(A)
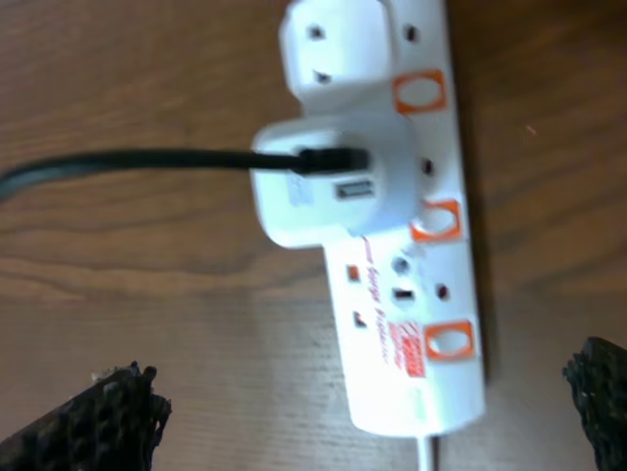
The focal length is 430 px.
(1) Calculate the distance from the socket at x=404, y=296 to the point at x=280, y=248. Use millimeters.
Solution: 80 mm
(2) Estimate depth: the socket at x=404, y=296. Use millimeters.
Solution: 189 mm
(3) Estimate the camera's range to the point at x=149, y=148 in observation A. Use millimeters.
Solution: 263 mm
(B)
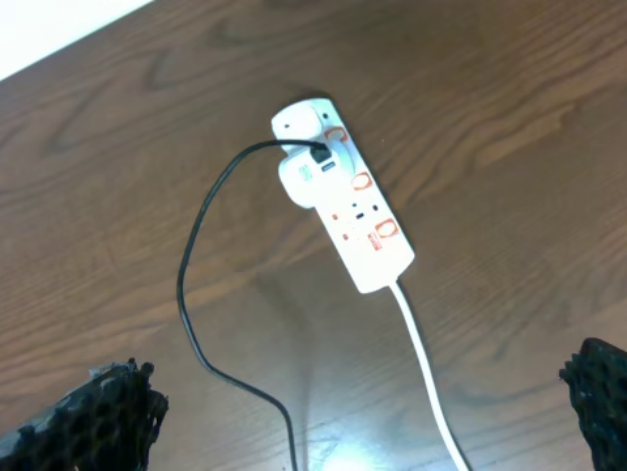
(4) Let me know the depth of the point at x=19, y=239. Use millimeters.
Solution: 501 mm
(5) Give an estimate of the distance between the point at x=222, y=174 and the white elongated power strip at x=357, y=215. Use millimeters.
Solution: 157 mm
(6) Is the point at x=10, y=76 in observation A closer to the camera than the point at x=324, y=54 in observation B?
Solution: yes
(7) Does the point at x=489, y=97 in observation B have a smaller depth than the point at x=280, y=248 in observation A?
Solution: no
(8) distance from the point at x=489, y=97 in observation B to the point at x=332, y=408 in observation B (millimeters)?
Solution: 362 mm
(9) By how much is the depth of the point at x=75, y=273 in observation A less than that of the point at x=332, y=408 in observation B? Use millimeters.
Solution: 118 mm
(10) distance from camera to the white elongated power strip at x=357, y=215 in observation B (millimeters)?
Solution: 418 mm
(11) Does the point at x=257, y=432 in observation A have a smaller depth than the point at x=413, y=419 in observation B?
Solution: yes
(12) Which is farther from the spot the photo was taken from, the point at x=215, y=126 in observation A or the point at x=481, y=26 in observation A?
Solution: the point at x=215, y=126 in observation A
